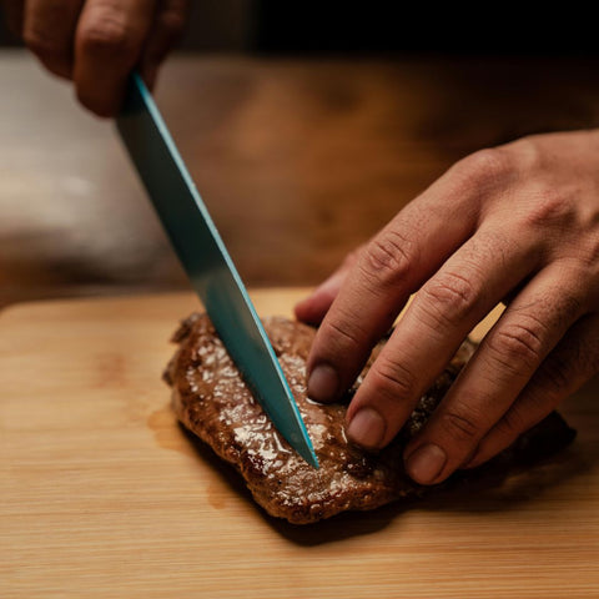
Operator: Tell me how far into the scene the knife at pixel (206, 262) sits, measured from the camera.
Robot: Roughly 402 millimetres.
